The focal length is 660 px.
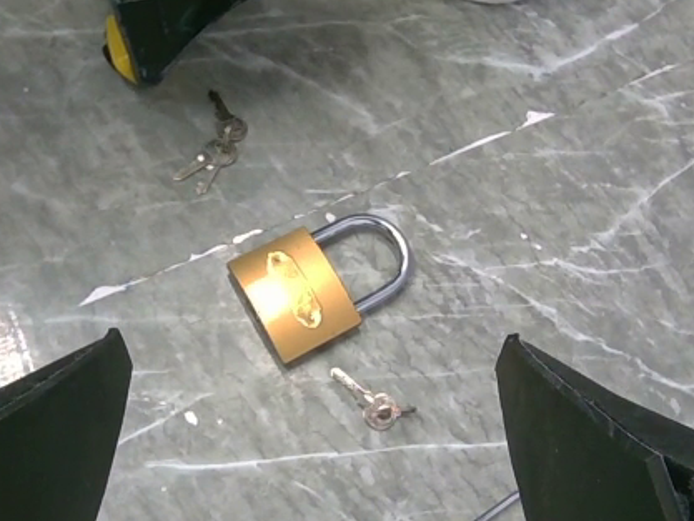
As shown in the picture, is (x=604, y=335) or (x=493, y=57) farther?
(x=493, y=57)

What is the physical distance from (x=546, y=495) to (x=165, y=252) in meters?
0.304

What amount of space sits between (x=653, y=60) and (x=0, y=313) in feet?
1.528

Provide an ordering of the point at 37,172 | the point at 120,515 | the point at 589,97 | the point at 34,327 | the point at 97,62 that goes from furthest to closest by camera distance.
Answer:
the point at 589,97 → the point at 97,62 → the point at 37,172 → the point at 34,327 → the point at 120,515

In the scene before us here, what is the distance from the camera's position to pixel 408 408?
36.2 centimetres

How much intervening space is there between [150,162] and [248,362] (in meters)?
0.139

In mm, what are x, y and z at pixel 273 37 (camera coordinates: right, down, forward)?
(-50, -152, 447)

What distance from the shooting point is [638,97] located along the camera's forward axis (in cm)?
46.5

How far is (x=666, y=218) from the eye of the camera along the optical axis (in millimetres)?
430

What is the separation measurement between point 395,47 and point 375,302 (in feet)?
0.624

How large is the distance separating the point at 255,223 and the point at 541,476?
29.6cm

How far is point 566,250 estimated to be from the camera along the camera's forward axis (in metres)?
0.412

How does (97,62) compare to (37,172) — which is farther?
(97,62)

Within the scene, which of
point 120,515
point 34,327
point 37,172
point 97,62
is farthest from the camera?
point 97,62

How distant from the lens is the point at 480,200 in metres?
0.418

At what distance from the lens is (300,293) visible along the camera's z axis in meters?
0.363

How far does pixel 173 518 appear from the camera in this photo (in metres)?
0.326

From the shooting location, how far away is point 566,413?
4.09 inches

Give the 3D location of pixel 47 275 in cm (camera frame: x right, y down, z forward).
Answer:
(-17.0, 0.8, 36.6)

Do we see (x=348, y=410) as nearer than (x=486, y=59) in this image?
Yes

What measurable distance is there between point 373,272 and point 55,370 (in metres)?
0.281

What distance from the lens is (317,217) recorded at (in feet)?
1.312

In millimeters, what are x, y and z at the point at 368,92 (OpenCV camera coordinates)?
(14, -112, 439)
